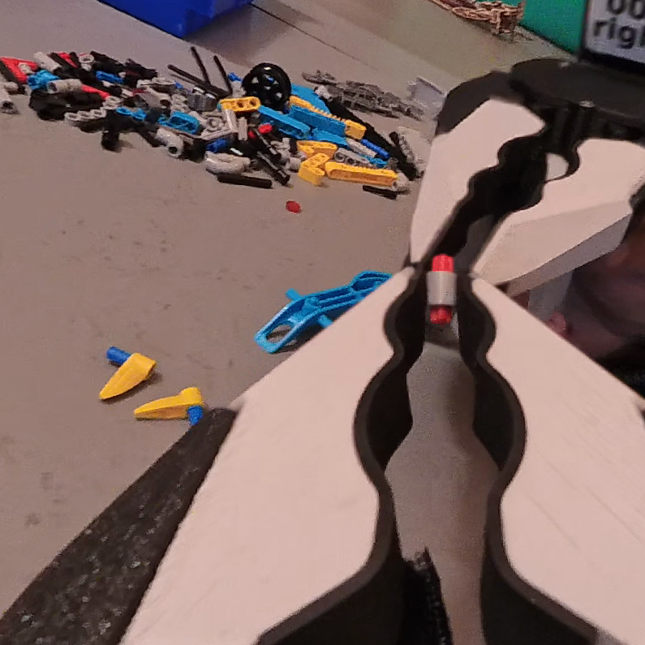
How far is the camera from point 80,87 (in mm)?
399

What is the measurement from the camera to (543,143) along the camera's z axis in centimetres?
20.9

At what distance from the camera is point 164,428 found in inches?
9.40

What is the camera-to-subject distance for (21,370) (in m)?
0.24

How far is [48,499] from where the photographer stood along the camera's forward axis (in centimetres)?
20.6

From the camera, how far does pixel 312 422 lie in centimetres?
9.3

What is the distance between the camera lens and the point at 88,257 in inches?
11.71

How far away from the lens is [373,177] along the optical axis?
1.457 ft
